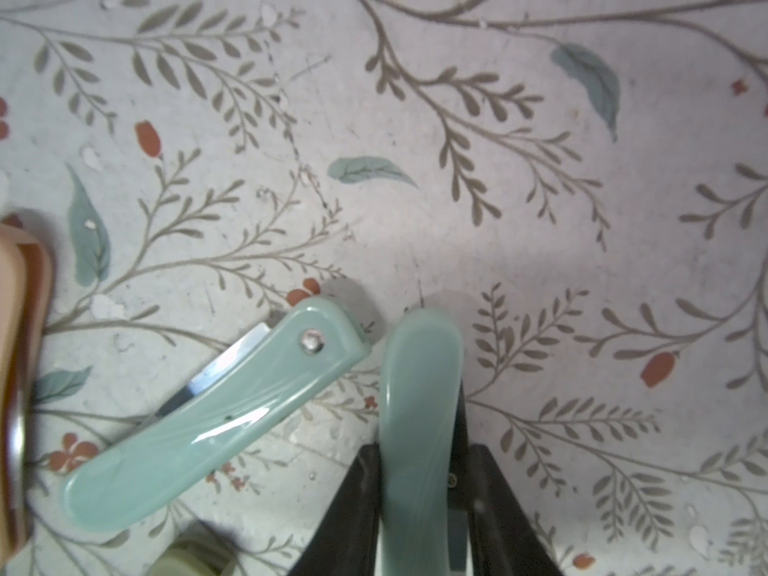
[request] how long the flat-lying mint knife is? No need to be exact.
[reply] 10 centimetres
